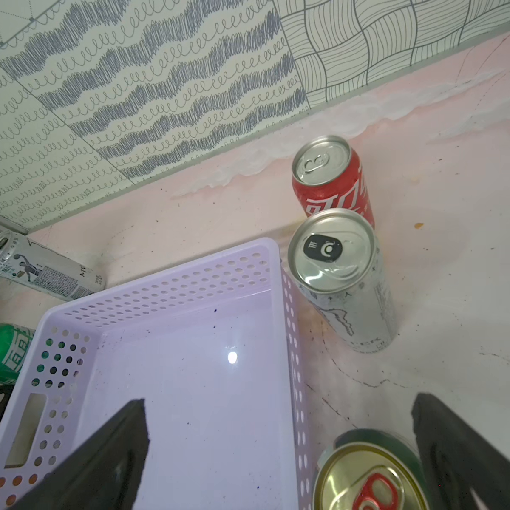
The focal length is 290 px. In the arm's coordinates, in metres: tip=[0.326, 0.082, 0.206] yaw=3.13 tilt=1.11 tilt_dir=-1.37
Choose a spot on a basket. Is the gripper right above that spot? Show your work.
Basket: at (186, 338)
Spot straight below the gripper: (338, 432)
Offset right in the picture ≈ -0.207 m
Offset up in the picture ≈ 0.106 m
Picture right, in the arm's axes = (cos(yaw), sin(yaw)) = (cos(3.13), sin(3.13)) = (-1.000, 0.012)
Picture up, in the arm's axes = (-sin(yaw), cos(yaw)) = (-0.012, -1.000)
Move = offset right × picture right + offset up × picture up = -0.207 × (-1.000, 0.012) + 0.106 × (-0.012, -1.000) = (0.206, -0.108) m
New position = tip + move = (0.326, 0.082) + (0.206, -0.108) = (0.532, -0.026) m
Length of the move = √(0.206² + (-0.108)²) = 0.233 m
Lined up (within 0.02 m)? 0.233 ≥ 0.02, so no
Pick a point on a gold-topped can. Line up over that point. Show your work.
Gold-topped can: at (371, 473)
Spot straight below the gripper: (338, 432)
Offset right in the picture ≈ 0.016 m
Offset up in the picture ≈ -0.017 m
Picture right, in the arm's axes = (cos(yaw), sin(yaw)) = (cos(3.13), sin(3.13)) = (-1.000, 0.012)
Picture up, in the arm's axes = (-sin(yaw), cos(yaw)) = (-0.012, -1.000)
Move = offset right × picture right + offset up × picture up = 0.016 × (-1.000, 0.012) + (-0.017) × (-0.012, -1.000) = (-0.016, 0.017) m
New position = tip + move = (0.326, 0.082) + (-0.016, 0.017) = (0.310, 0.099) m
Length of the move = √((-0.016)² + 0.017²) = 0.023 m
Lined up before the move (within 0.02 m)? 0.023 ≥ 0.02, so no
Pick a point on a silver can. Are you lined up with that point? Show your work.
Silver can: at (334, 250)
Spot straight below the gripper: (338, 432)
Offset right in the picture ≈ 0.017 m
Offset up in the picture ≈ 0.084 m
Picture right, in the arm's axes = (cos(yaw), sin(yaw)) = (cos(3.13), sin(3.13)) = (-1.000, 0.012)
Picture up, in the arm's axes = (-sin(yaw), cos(yaw)) = (-0.012, -1.000)
Move = offset right × picture right + offset up × picture up = 0.017 × (-1.000, 0.012) + 0.084 × (-0.012, -1.000) = (-0.018, -0.084) m
New position = tip + move = (0.326, 0.082) + (-0.018, -0.084) = (0.308, -0.002) m
Length of the move = √((-0.018)² + (-0.084)²) = 0.086 m
Lined up (within 0.02 m)? 0.086 ≥ 0.02, so no
